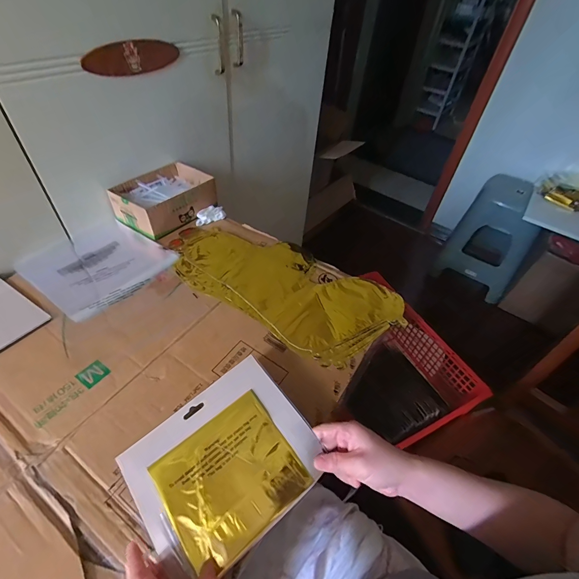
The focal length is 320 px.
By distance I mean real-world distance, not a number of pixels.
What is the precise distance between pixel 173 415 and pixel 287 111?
1261mm

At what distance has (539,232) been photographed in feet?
5.137

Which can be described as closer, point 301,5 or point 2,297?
point 2,297

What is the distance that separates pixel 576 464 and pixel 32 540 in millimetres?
987

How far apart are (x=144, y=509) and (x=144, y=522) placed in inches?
0.45

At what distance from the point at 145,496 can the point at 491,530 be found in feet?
1.241

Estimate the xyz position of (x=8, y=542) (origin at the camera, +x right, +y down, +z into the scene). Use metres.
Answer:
(-0.275, 0.247, 0.312)

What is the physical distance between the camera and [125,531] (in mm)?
328

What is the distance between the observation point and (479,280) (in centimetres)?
192.5

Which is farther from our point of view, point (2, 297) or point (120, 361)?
point (2, 297)

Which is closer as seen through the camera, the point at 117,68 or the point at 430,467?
the point at 430,467

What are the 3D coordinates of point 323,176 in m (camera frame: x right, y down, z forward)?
(0.206, -0.691, 1.960)

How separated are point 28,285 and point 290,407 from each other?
49.3cm

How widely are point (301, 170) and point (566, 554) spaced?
1358 millimetres

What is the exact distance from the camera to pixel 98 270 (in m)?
0.582

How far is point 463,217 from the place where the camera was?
2136mm

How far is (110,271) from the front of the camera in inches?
22.90

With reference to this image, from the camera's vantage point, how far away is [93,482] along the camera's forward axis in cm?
35.4

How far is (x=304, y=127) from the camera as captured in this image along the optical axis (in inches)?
50.50

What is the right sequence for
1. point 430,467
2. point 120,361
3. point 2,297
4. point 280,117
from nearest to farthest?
point 430,467 → point 120,361 → point 2,297 → point 280,117

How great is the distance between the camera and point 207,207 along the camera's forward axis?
733 millimetres

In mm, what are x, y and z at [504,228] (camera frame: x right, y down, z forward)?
(1269, -359, 1891)

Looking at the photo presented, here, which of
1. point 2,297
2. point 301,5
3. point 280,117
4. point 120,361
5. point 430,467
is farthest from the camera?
point 280,117
